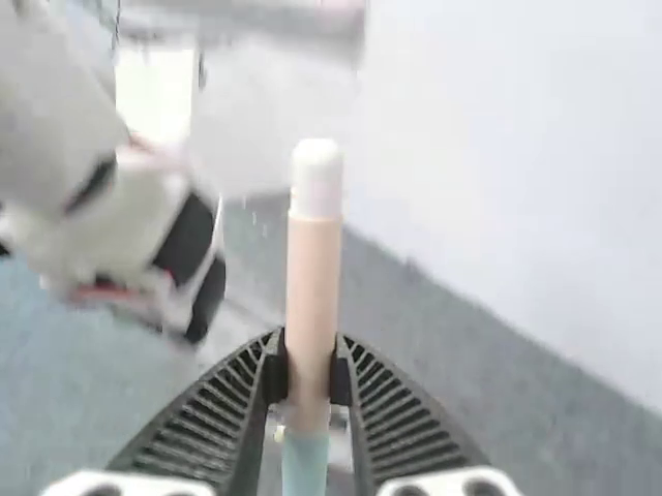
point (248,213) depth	63.7 cm
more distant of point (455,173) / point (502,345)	point (455,173)
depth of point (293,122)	75.7 cm
